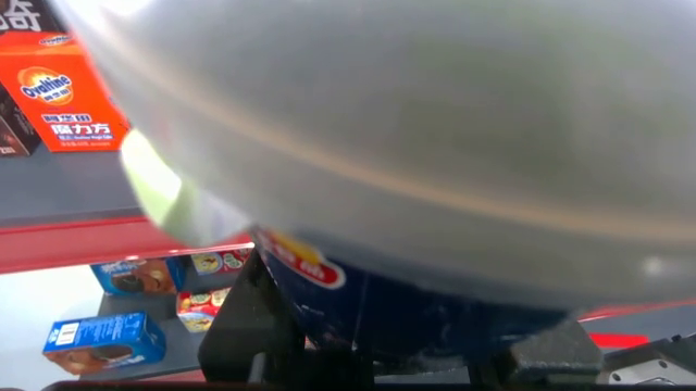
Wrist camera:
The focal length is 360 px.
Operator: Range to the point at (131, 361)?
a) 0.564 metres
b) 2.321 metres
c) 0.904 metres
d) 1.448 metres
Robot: a) 0.564 metres
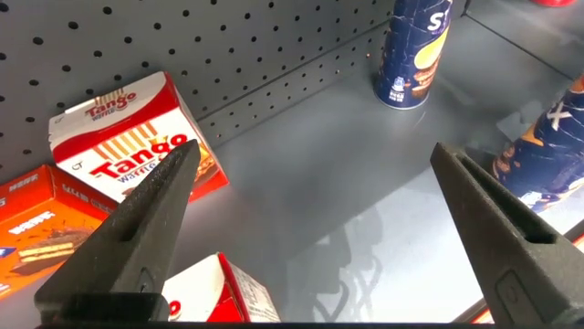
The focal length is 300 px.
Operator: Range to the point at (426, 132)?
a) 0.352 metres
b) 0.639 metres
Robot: a) 0.352 metres
